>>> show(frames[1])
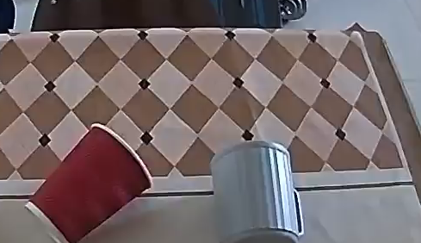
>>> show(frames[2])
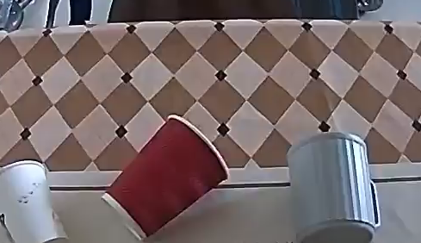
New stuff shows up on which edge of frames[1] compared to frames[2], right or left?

right

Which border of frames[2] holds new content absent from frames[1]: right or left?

left

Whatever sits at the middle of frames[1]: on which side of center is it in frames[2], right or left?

right

